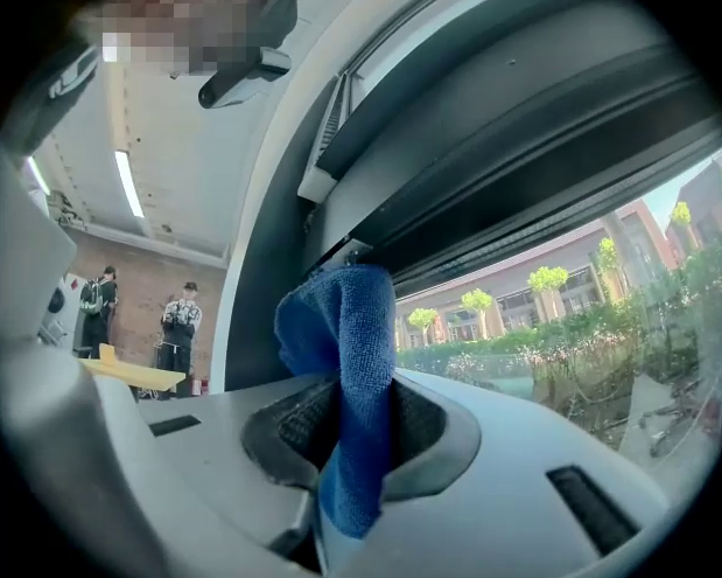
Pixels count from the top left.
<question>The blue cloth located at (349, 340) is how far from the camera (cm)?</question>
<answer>8.6</answer>
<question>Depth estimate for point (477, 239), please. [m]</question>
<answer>0.099</answer>
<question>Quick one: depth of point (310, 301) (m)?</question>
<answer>0.108</answer>
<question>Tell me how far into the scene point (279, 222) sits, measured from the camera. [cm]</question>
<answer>13.8</answer>
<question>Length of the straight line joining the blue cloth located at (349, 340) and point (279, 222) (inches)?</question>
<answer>4.6</answer>
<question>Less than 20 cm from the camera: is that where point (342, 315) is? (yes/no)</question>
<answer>Yes.</answer>
